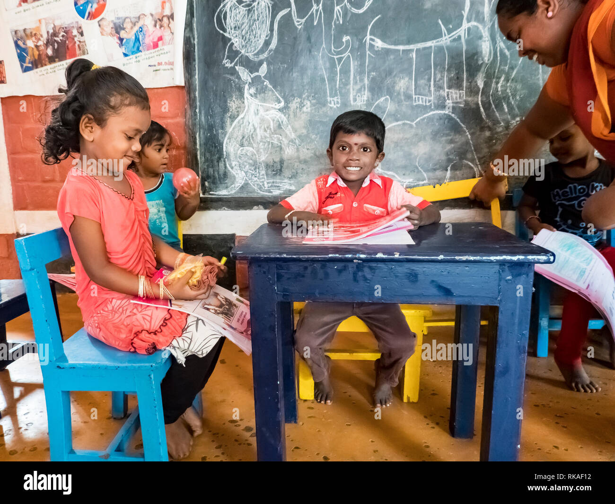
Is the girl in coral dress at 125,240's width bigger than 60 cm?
nope
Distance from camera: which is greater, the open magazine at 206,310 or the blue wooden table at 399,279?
open magazine
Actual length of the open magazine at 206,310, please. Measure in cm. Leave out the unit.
47
